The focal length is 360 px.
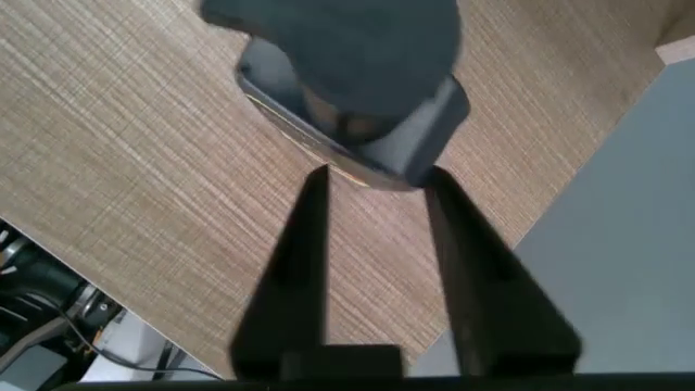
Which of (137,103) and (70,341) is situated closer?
(137,103)

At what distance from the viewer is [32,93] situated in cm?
16.3

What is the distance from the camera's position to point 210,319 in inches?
7.34

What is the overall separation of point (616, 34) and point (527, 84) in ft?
0.23

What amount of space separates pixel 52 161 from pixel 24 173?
1.3 cm

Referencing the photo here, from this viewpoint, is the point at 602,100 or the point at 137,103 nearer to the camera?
the point at 137,103

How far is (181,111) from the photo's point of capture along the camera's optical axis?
176 mm

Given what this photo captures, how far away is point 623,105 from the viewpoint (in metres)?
0.22

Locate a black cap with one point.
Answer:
[348, 88]

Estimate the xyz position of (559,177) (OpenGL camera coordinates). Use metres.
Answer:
(0.133, 0.009, -0.220)

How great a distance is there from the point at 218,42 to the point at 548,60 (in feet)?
0.62

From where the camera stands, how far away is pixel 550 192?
0.720 ft

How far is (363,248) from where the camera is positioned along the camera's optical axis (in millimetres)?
200

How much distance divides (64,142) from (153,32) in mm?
68

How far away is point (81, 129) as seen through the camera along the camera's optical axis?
168 mm

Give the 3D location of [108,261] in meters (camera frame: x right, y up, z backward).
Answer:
(-0.118, -0.034, -0.175)

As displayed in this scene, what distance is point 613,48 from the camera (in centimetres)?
21.9

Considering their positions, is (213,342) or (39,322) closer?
(213,342)
